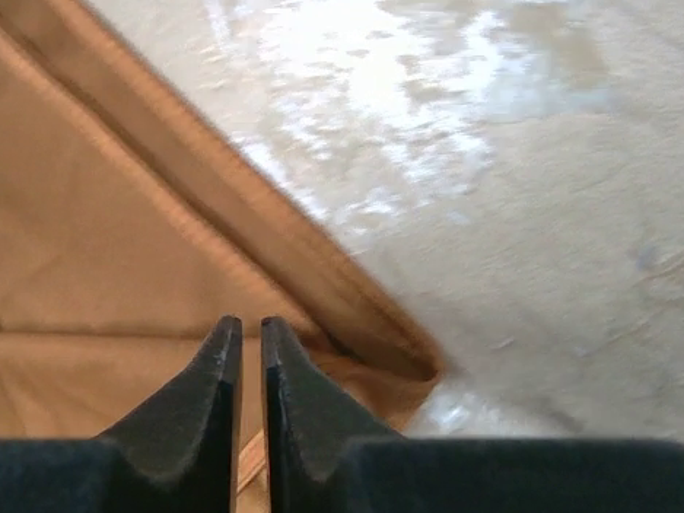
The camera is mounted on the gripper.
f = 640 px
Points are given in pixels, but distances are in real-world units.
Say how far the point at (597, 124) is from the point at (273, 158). Around 7.6 centimeters
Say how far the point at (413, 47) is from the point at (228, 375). Around 8.4 centimeters
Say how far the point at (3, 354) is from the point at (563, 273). Around 20.8 centimeters
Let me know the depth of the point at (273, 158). Around 16.6 centimeters
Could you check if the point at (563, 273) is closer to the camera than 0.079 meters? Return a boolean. False
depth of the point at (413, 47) Around 14.3 centimeters
